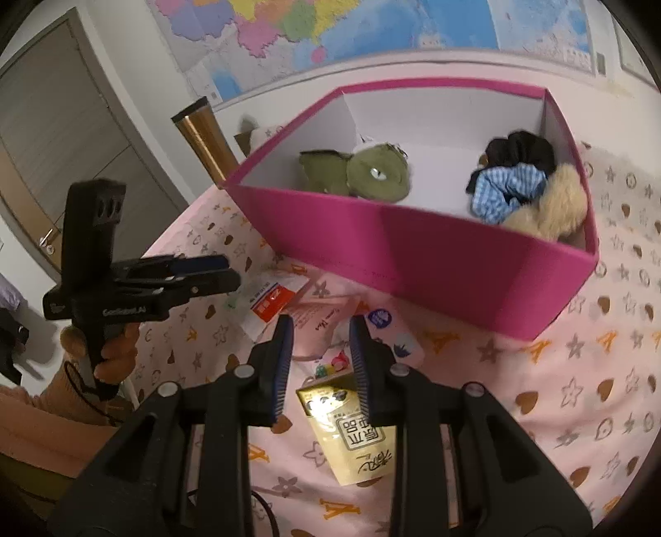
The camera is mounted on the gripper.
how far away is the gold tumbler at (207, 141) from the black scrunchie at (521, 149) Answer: 19.7 in.
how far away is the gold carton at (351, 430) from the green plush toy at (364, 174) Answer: 8.7 in.
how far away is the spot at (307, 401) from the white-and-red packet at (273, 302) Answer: 4.3 in.
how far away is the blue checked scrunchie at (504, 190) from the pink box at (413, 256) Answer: 4.6 in.
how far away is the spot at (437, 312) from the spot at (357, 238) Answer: 3.5 in.
